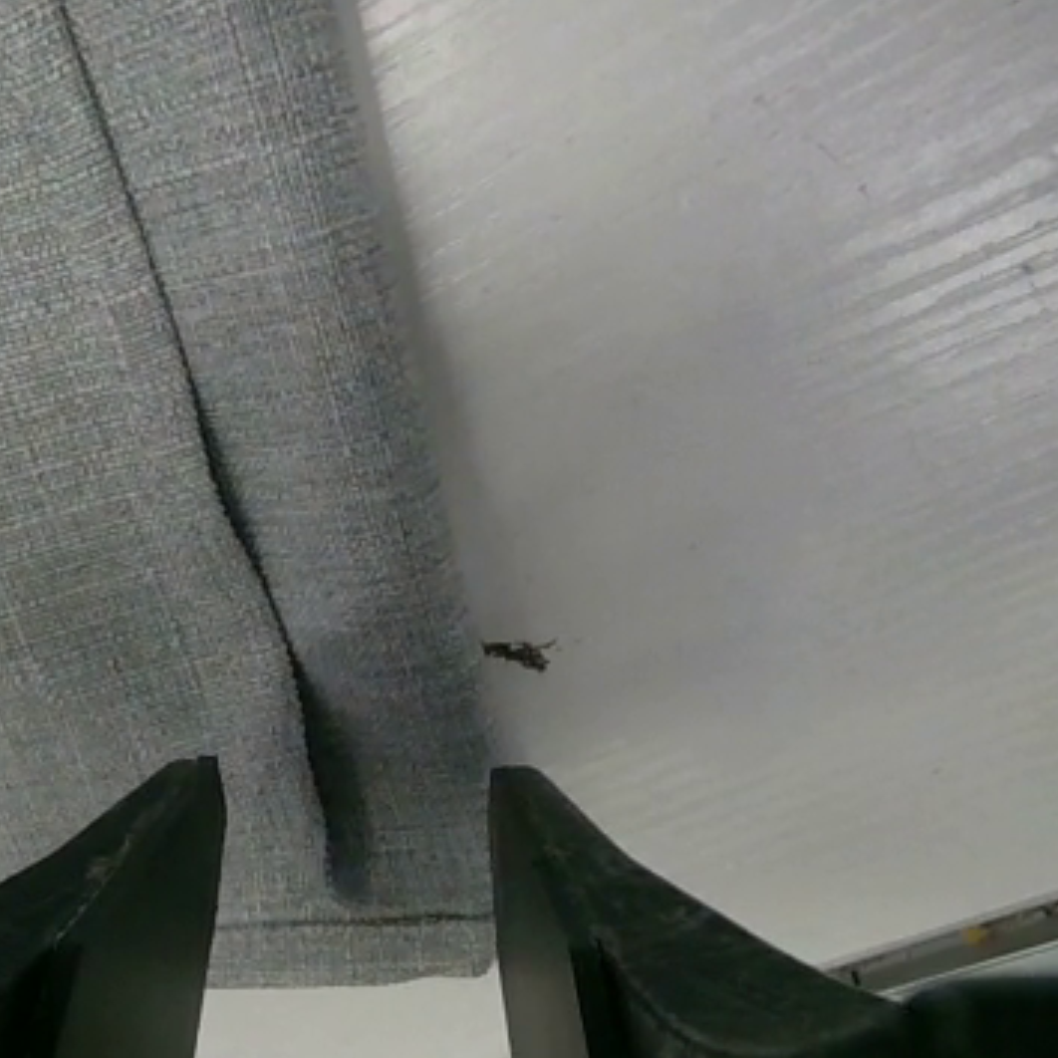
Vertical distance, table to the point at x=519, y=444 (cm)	0
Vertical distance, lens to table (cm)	15
